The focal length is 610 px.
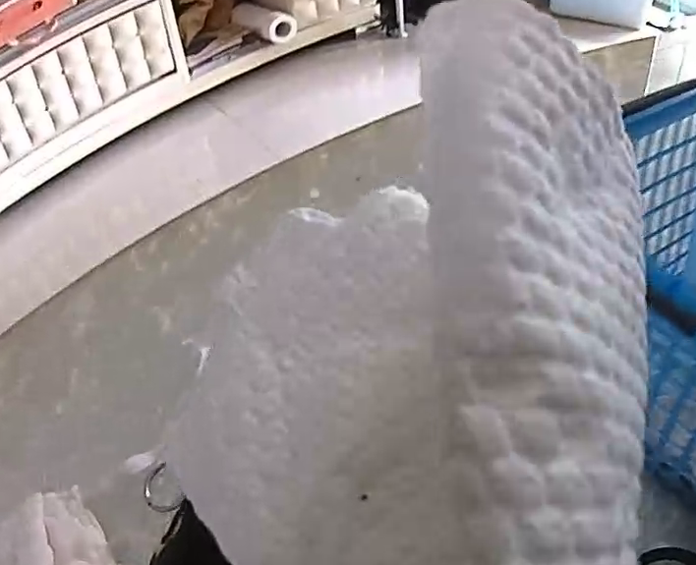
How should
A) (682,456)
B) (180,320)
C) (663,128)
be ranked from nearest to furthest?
(682,456), (663,128), (180,320)

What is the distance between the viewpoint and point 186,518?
22.9 centimetres

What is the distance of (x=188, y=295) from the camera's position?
39.9cm

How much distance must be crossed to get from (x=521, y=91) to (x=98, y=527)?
0.990ft

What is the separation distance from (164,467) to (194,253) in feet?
0.56

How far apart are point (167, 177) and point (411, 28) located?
2.906ft

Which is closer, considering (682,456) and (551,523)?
(551,523)

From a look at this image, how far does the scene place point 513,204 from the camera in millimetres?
63

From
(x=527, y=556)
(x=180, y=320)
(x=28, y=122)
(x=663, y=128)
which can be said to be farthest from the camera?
(x=28, y=122)

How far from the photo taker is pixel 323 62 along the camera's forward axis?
1.67 m

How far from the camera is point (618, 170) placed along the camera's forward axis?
0.259ft

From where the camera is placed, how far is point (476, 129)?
0.216 feet

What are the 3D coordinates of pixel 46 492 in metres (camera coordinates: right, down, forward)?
(-0.182, 0.106, 0.307)

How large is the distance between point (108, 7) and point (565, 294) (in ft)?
5.02

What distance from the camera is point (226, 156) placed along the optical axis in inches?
54.04

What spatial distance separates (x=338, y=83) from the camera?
5.096ft

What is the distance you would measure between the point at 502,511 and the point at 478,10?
2.45 inches

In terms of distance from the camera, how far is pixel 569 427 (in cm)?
5.9

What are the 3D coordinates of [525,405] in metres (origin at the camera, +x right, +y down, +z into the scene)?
(0.018, 0.012, 0.058)

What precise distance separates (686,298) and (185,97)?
158.6cm

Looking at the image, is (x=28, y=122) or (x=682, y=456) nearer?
(x=682, y=456)

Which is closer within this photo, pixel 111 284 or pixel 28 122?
pixel 111 284

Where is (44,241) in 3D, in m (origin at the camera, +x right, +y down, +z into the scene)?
(-0.717, -0.133, 1.295)
